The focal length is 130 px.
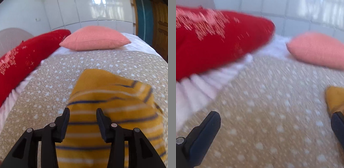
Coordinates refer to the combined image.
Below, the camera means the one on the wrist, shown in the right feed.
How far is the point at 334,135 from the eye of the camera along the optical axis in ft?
0.752

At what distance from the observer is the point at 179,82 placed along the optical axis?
0.345 m

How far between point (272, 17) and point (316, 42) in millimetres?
1668

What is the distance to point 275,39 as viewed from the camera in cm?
109.3

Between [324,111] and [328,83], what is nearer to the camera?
[324,111]

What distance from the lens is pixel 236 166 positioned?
168mm

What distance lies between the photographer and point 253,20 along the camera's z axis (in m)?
0.639

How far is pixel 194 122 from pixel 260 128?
0.132 metres

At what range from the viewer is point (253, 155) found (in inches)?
7.47

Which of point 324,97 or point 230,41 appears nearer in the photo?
point 324,97

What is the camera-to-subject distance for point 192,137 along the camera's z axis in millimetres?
72

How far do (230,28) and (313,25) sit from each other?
181.4 cm

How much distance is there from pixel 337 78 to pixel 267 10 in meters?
1.879

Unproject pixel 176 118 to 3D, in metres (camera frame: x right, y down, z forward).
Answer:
(-0.181, 0.077, 0.233)

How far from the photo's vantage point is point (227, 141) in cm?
20.8

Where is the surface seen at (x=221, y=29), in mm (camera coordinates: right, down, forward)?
(-131, -174, 387)
